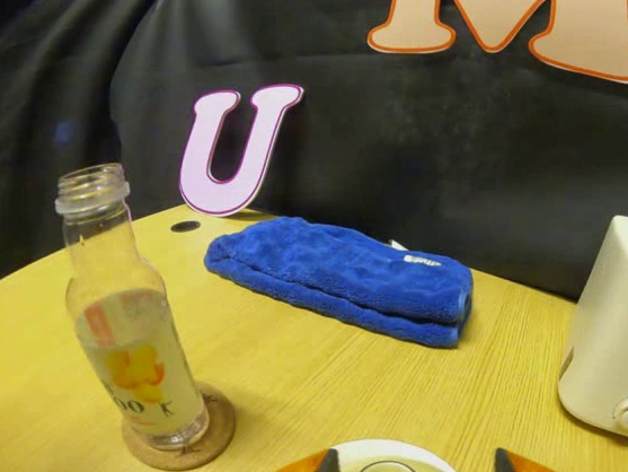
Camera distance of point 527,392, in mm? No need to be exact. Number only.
250
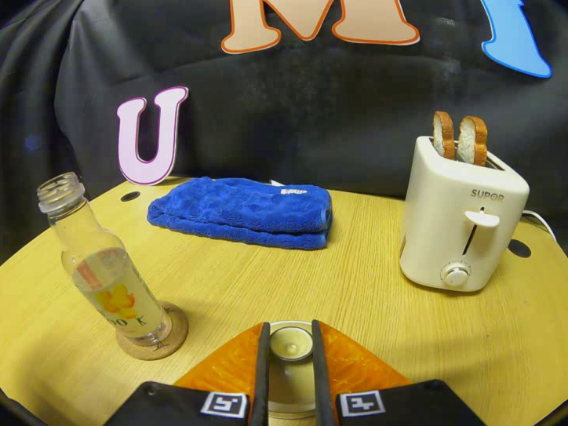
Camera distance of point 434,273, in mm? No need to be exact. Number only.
248
